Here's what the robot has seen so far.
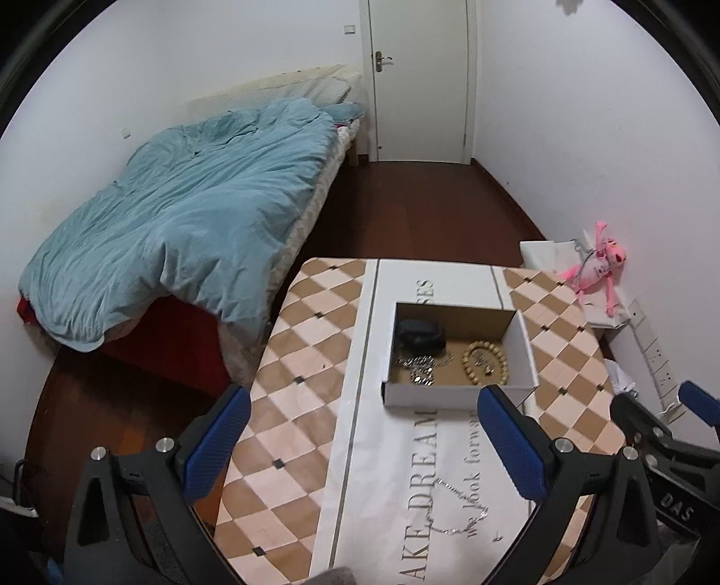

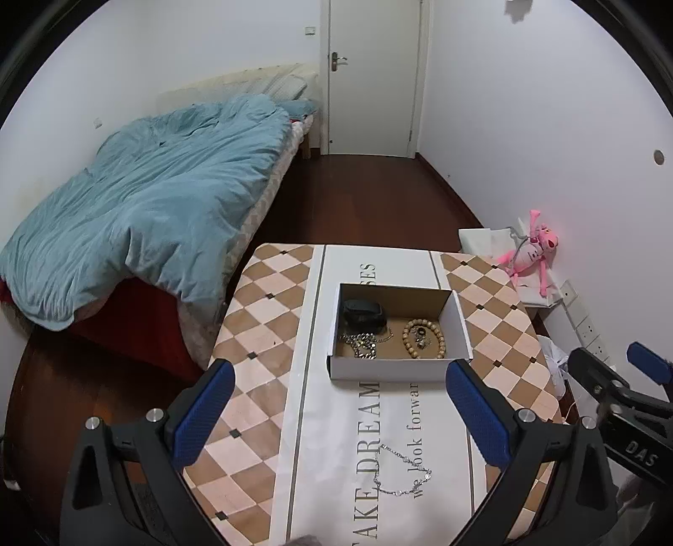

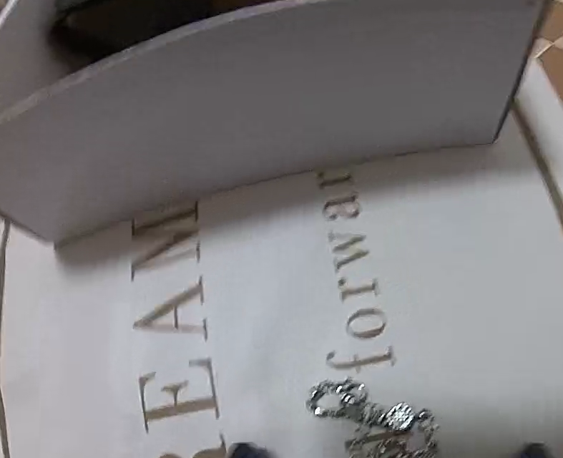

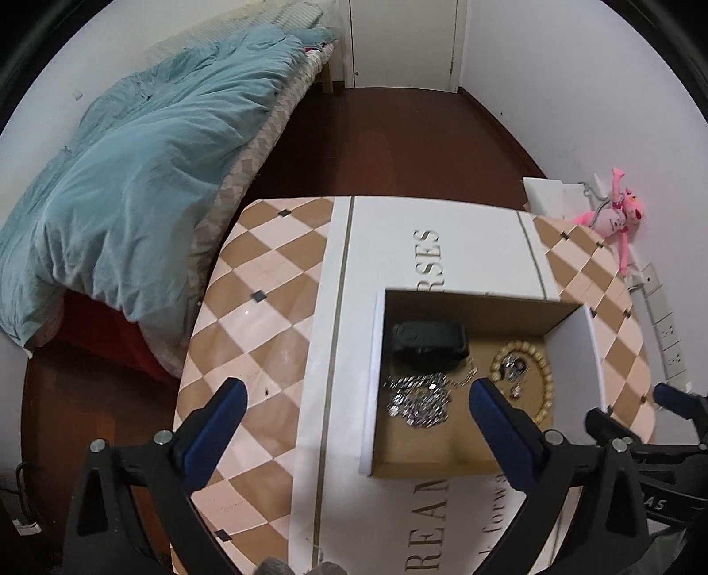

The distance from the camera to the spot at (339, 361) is 23.1 centimeters.
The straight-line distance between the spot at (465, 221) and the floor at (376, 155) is 102.5 centimeters.
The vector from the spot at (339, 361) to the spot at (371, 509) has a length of 13.1 centimeters.
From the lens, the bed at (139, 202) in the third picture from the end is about 36.9 centimeters away.
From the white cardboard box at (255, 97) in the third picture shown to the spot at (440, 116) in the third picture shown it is 5.9 centimeters.
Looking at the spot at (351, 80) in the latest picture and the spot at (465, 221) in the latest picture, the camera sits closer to the spot at (465, 221) in the latest picture.
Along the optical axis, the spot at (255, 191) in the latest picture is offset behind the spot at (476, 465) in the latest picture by 89.0 centimeters.
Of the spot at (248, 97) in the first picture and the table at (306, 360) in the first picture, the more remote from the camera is the spot at (248, 97) in the first picture.
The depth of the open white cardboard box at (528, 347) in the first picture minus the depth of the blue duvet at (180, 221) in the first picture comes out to -8.8 centimeters.
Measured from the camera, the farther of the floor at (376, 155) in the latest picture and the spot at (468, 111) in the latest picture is the spot at (468, 111) in the latest picture.
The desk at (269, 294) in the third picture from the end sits 45.0 centimeters from the camera.
